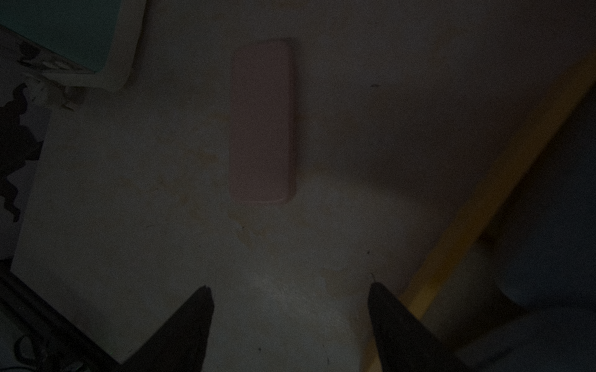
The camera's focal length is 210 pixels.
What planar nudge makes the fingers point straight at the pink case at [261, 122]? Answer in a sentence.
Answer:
The lateral and vertical move bringing the gripper in line with the pink case at [261, 122] is 3.3 cm left and 4.1 cm up.
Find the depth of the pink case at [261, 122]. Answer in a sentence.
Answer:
The pink case at [261, 122] is at a depth of 21.7 cm.
